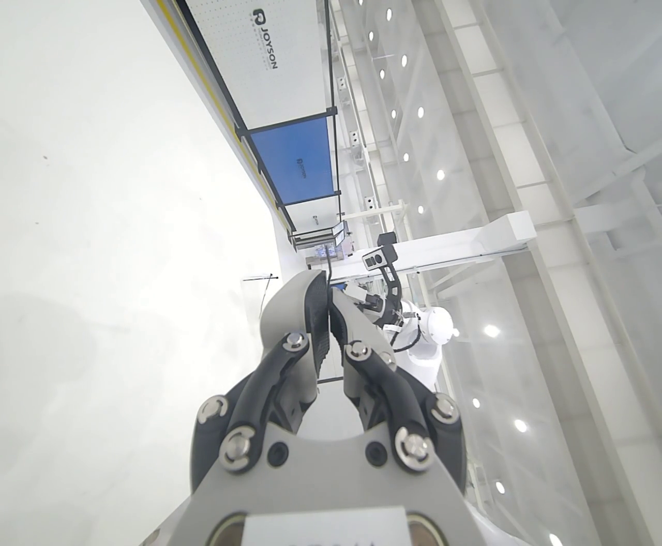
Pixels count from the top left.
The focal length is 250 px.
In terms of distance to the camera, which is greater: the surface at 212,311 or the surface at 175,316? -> surface at 212,311
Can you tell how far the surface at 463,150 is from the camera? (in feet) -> 14.9
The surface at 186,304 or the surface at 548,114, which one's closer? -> surface at 186,304
